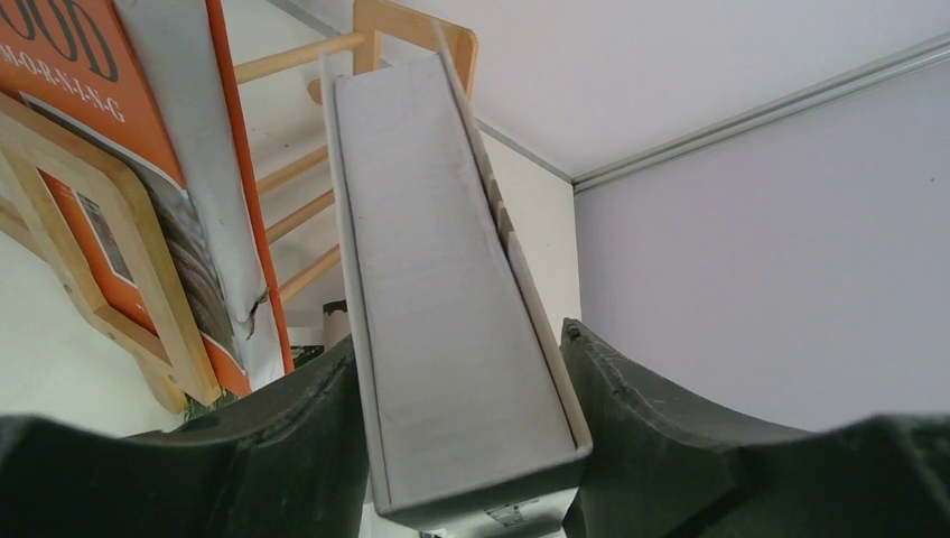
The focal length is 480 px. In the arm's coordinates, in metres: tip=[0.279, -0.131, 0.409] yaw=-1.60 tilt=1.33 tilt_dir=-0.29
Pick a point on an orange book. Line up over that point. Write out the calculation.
Orange book: pixel (74, 72)
Going straight down, the gripper lands at: (136, 400)
Gap right in the image ≈ -0.105 m
Gap up in the image ≈ 0.125 m
Image right, in the arm's axes = (cos(yaw), sin(yaw)) = (cos(-1.60), sin(-1.60)) = (-0.029, -1.000)
Image up, in the arm's axes = (-sin(yaw), cos(yaw)) = (1.000, -0.029)
Move = gap right × image right + gap up × image up = -0.105 × (-0.029, -1.000) + 0.125 × (1.000, -0.029) = (0.128, 0.101) m
Goal = tip + move = (0.279, -0.131) + (0.128, 0.101) = (0.407, -0.030) m
Distance to move = √(0.128² + 0.101²) = 0.163 m
Lined up already (within 0.02 m)? 0.163 ≥ 0.02, so no
